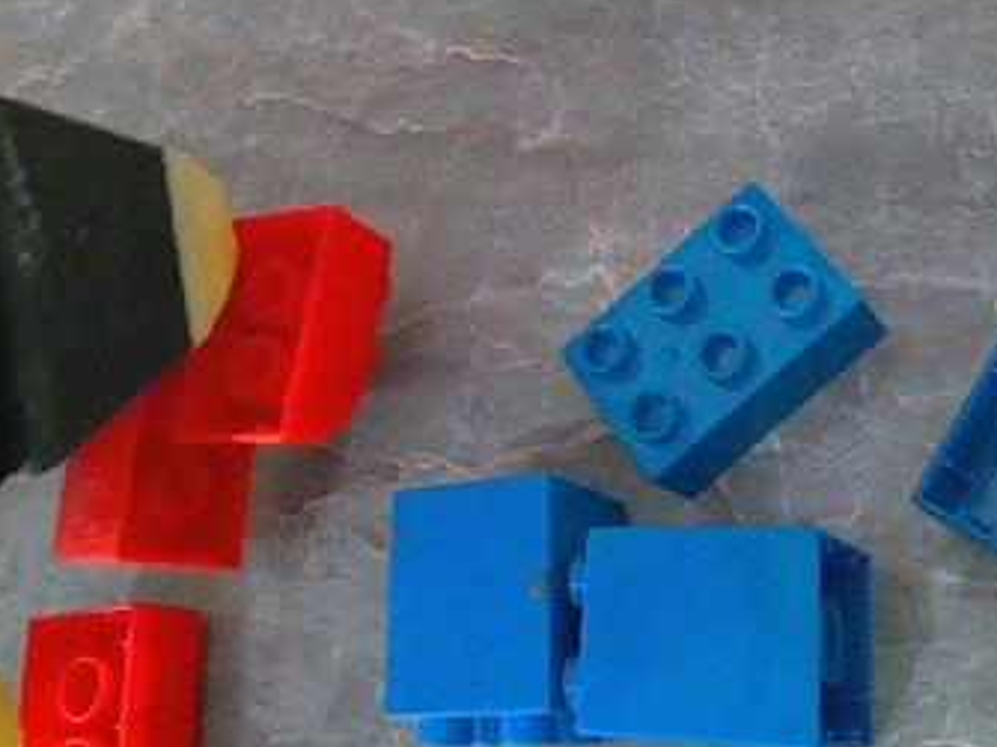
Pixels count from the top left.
i wonder if the studded blue brick @ (724,635) is wider than 6 centimeters
no

From the image, estimate how long the studded blue brick @ (724,635) really is. Reply in plain English.
The overall length of the studded blue brick @ (724,635) works out to 4.7 centimeters.

Looking at this photo, what's the depth of the red lego @ (108,685)? Reply in plain English.
The camera sees the red lego @ (108,685) at a depth of 23.4 centimeters.

If I'm looking through this camera, how far away is the studded blue brick @ (724,635)? Reply in plain English.
The studded blue brick @ (724,635) sits 17.2 centimeters from the camera.

